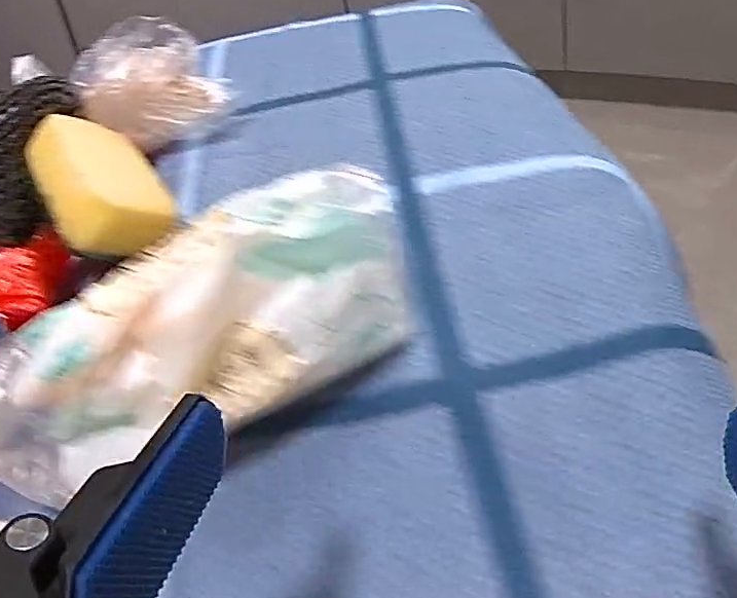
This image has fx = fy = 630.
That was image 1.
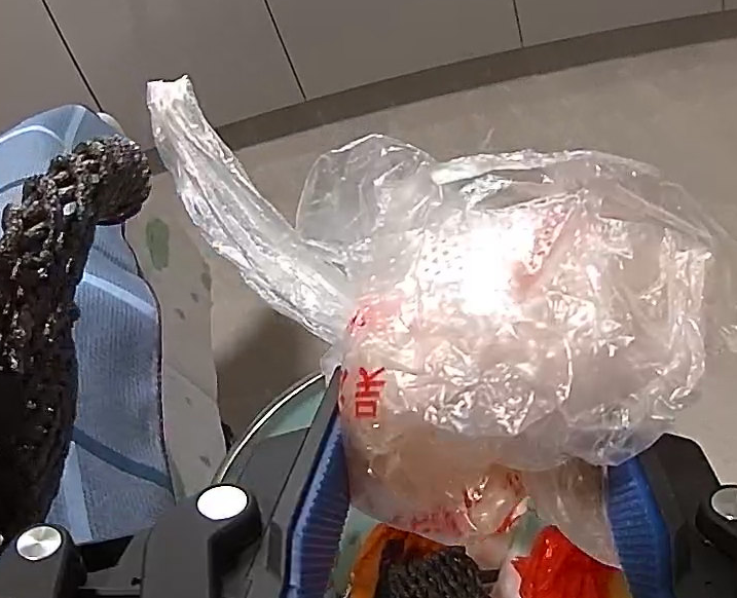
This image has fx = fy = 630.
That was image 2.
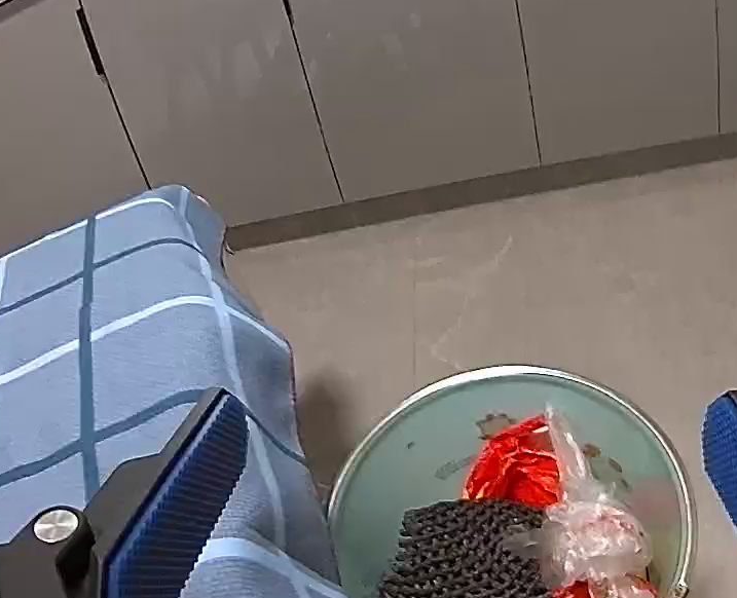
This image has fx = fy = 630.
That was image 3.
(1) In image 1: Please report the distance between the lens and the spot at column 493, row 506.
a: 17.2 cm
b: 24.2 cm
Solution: a
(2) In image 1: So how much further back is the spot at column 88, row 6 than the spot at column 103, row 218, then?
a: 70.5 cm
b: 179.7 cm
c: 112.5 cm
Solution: c
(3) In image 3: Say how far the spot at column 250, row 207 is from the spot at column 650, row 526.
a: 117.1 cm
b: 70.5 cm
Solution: a
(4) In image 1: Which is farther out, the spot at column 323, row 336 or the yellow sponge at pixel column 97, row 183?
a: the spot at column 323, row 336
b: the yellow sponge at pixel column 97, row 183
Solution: b
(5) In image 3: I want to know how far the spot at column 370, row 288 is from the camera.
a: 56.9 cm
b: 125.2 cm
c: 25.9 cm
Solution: b
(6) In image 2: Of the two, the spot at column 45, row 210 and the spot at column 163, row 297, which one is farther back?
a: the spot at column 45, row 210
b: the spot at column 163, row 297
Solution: b
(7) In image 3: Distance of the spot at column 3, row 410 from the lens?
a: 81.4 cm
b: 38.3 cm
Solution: b
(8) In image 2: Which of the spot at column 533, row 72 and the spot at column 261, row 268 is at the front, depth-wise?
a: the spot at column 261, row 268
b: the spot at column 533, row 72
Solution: a
